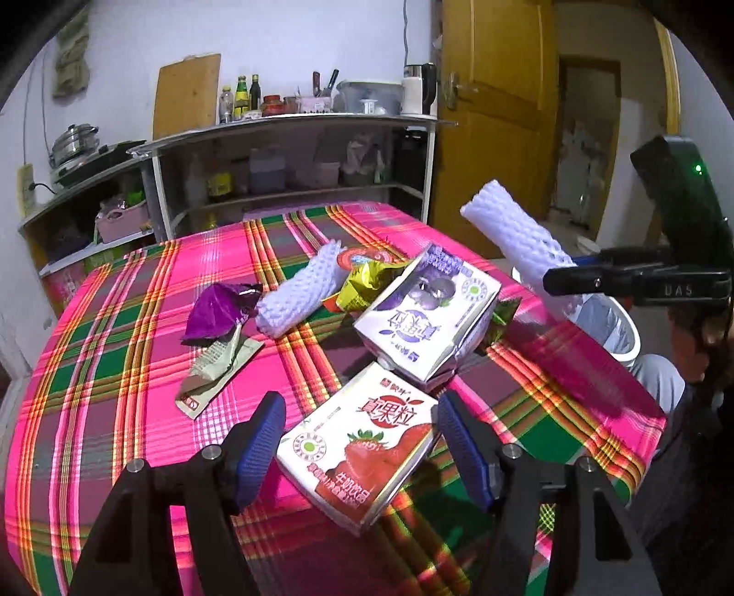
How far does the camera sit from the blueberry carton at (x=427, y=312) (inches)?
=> 5.7
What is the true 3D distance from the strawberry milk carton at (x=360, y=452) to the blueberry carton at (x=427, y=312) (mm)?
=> 78
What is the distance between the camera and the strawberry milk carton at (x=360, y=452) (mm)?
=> 109
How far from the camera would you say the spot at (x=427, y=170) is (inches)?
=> 38.7
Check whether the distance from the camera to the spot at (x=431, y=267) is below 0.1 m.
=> Nope.
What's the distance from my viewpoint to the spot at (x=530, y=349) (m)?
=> 0.210
